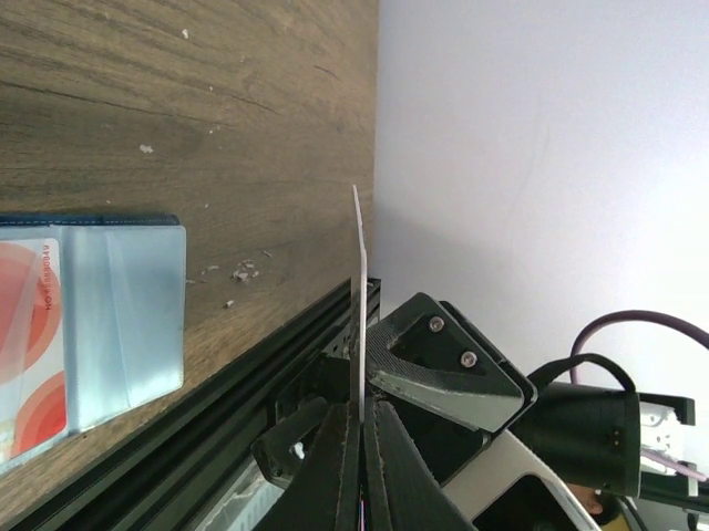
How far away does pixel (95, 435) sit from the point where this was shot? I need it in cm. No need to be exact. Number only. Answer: 22
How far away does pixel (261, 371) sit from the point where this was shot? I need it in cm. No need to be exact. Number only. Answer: 39
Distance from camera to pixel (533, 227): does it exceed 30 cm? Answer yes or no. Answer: yes
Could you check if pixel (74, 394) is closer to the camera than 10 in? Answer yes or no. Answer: yes
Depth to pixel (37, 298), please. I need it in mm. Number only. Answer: 172
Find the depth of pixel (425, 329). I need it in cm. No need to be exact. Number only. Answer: 20
